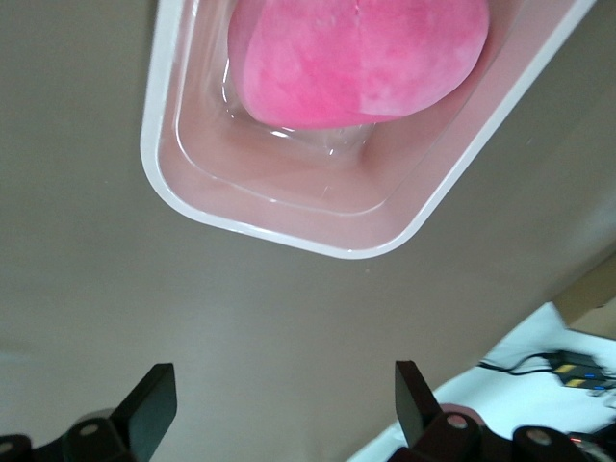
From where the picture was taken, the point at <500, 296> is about 63.1 centimetres away.
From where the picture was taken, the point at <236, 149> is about 37.1 centimetres away.
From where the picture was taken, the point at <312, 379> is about 76.9 centimetres away.
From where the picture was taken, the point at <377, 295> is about 60.5 centimetres away.
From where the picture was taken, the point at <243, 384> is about 76.2 centimetres away.
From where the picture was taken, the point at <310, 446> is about 99.5 centimetres away.
